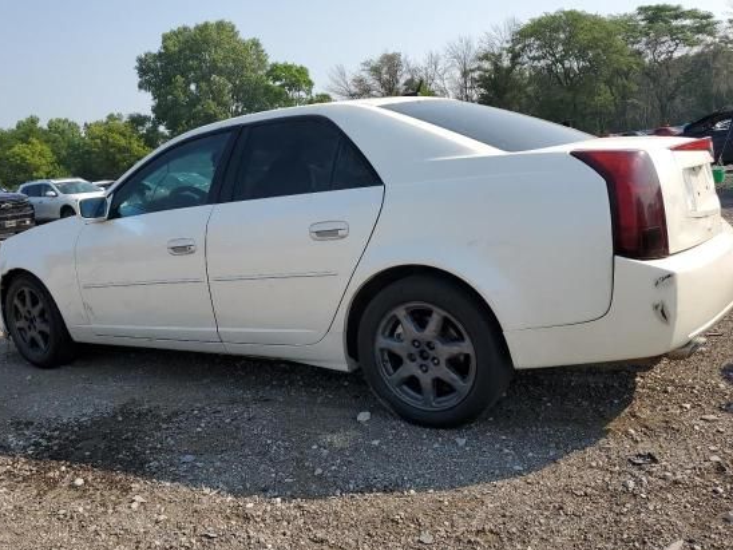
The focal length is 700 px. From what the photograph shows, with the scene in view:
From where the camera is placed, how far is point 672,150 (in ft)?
10.4

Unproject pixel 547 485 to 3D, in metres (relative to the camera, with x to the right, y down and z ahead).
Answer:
(0.72, 0.83, 2.79)

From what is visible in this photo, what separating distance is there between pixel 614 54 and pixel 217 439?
5524 cm

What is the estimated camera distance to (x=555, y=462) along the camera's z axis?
2974 millimetres

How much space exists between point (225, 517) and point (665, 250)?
6.85 feet

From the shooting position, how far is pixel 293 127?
12.5 feet

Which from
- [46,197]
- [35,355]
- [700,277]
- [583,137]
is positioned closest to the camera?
[700,277]

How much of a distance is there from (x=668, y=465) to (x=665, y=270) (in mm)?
783

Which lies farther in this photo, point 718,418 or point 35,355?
point 35,355

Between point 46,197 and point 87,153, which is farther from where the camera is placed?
point 87,153

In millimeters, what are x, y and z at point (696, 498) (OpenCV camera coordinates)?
(1210, 821, 2597)

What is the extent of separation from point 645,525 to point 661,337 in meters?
0.79

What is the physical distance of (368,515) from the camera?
106 inches

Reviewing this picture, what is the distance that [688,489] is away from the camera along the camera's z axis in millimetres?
2668

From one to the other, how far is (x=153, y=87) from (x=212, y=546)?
8053 cm

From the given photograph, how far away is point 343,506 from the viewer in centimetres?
277

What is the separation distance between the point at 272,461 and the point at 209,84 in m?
75.5

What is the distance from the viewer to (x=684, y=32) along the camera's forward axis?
53164 mm

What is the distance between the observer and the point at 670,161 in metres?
3.09

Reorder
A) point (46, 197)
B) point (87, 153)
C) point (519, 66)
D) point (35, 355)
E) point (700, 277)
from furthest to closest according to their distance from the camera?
point (87, 153) → point (519, 66) → point (46, 197) → point (35, 355) → point (700, 277)

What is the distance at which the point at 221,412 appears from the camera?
3787 millimetres

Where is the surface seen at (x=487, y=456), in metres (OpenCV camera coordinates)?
(0.53, 0.79, 3.06)

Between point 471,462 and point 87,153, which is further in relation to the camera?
point 87,153
